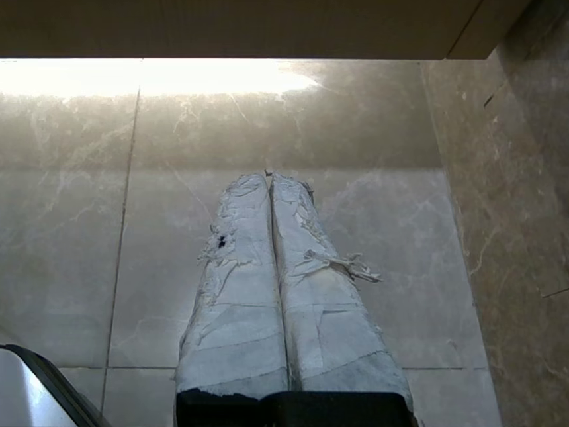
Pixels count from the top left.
ok so pixel column 442, row 330 and pixel column 548, row 81, which one is further away from the camera in this shot
(a) pixel column 548, row 81 (b) pixel column 442, row 330
b

Which one's nearer, pixel column 403, row 133 or pixel column 26, row 286?
(a) pixel column 26, row 286 (b) pixel column 403, row 133
a

What's the camera depth reading for pixel column 90, row 375?
(a) 57.3 centimeters (b) 106.6 centimeters (c) 30.8 centimeters (d) 16.5 centimeters
a

Depth estimate for pixel column 18, row 307, please.
(a) 30.1 centimeters (b) 58.8 centimeters (c) 15.4 centimeters
b

Tell me the distance from the viewpoint to pixel column 527, row 2.
(a) 258.5 centimeters (b) 56.4 centimeters (c) 120.8 centimeters (d) 26.4 centimeters
b

